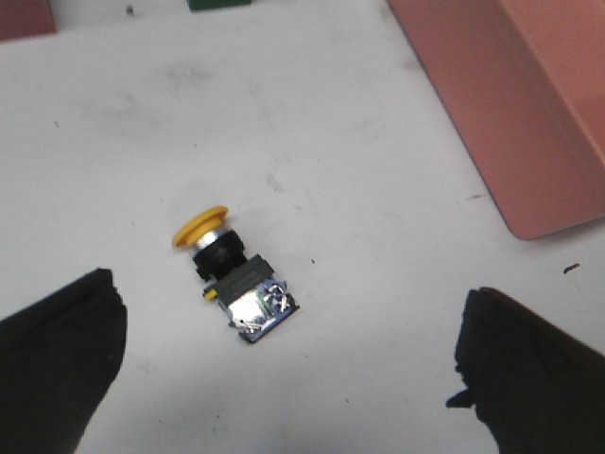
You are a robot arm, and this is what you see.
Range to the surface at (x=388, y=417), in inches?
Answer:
10.6 in
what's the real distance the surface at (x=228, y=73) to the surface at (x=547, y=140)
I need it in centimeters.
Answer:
21.4 cm
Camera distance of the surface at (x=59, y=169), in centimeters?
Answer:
28.8 cm
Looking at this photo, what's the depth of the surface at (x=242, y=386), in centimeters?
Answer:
26.0 cm
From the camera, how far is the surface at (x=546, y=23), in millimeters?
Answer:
411 mm
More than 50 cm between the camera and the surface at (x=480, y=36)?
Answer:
No
